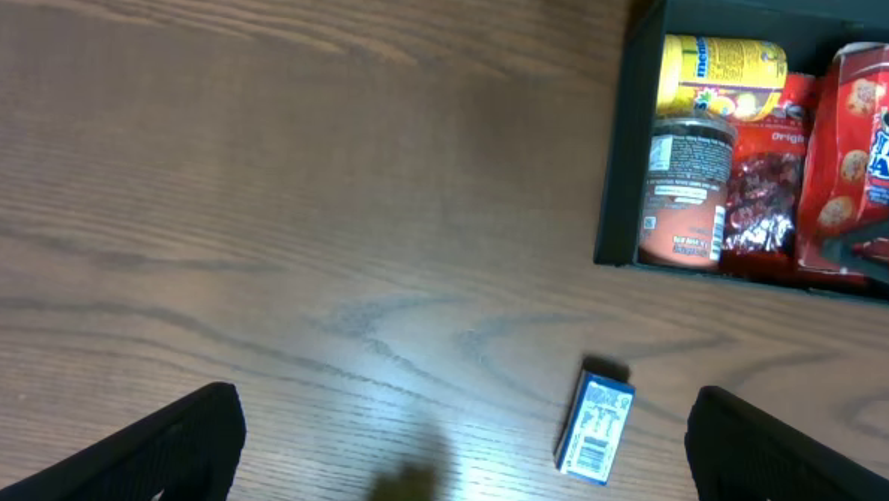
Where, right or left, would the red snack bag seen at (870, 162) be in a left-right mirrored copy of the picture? Left.
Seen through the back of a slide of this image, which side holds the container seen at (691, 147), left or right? Left.
